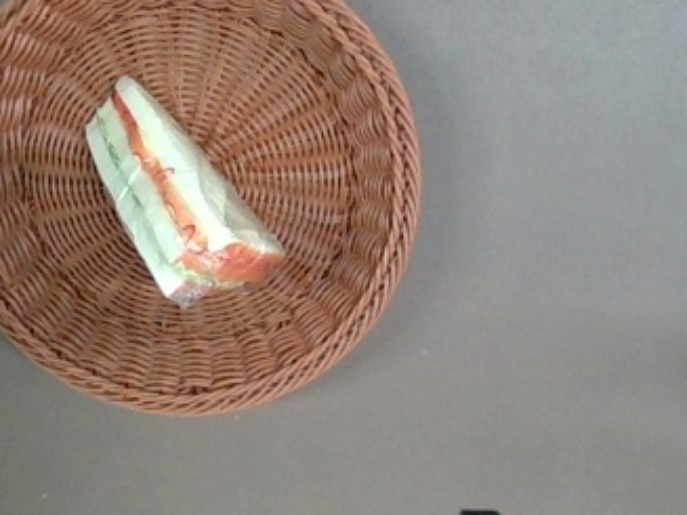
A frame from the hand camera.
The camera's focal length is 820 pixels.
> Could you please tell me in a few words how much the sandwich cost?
Sorry, the photo can't show that.
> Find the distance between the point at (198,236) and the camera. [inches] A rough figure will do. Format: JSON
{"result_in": 17}
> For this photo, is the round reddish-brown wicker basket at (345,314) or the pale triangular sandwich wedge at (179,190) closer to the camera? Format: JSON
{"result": "pale triangular sandwich wedge"}
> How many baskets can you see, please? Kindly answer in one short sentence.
There is one basket.
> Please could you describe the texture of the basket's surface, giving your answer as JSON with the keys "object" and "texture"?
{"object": "basket", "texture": "woven"}
